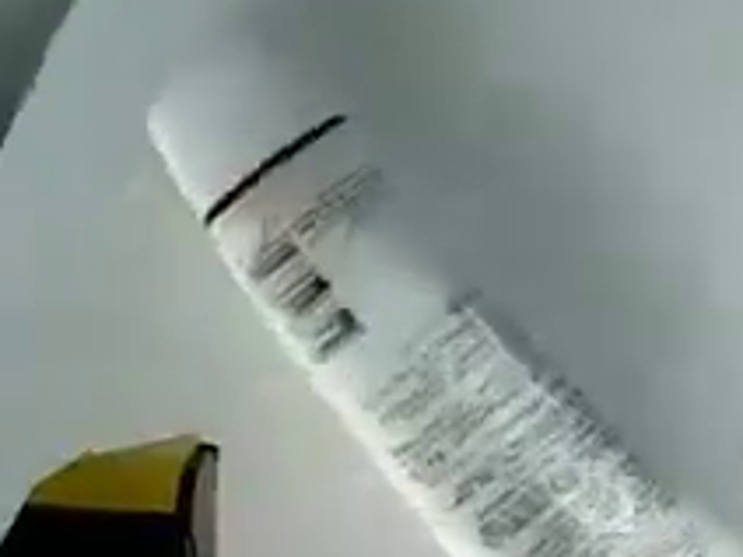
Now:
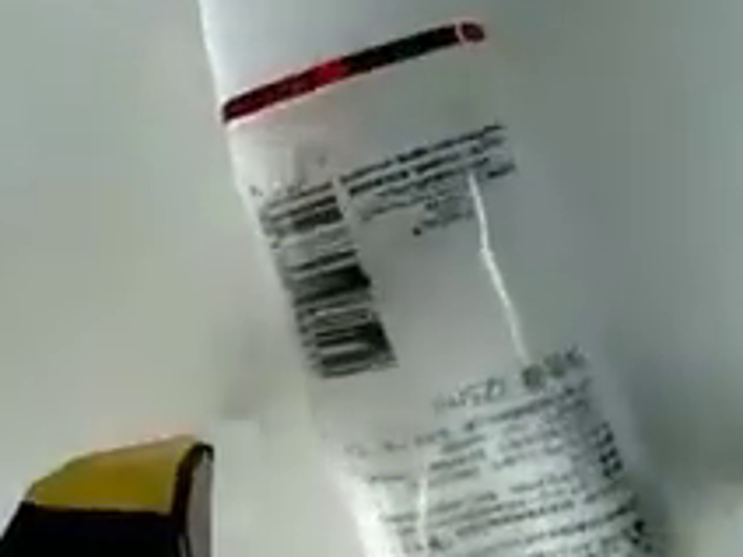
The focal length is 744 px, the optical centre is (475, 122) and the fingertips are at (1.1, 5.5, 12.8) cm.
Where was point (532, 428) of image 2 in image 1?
[469, 342]
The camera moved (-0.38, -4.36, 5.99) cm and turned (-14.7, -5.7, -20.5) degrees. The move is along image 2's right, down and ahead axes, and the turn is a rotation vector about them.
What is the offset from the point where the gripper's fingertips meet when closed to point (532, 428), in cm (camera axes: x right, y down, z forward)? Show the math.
Match in image 1: (469, 342)
Lens distortion: significant, but it mostly cancels in the depth
Corrected for the turn = (469, 342) rotated by (14.7, 5.7, 20.5) degrees = (500, 146)
Shift in y = 146 - 428 = -282 px
Pixels from centre = 146 - 122 = 24 px
Depth = (focal length × move down - pixels from centre × move ahead) / shift = (744 × (-4.36) - 24 × 5.99) / (-282) = (-3243.84 - 143.76) / (-282) = -3387.6 / (-282) = 12.0 cm
Right of the camera ≈ 1.0 cm
Down from the camera ≈ 5.3 cm
From the fingertips = (right, down, depth) - fingertips = (1.0, 5.3, 12.0) - (1.1, 5.5, 12.8) = (-0.1, -0.2, -0.8) cm
Is that point where the fingertips would close? yes
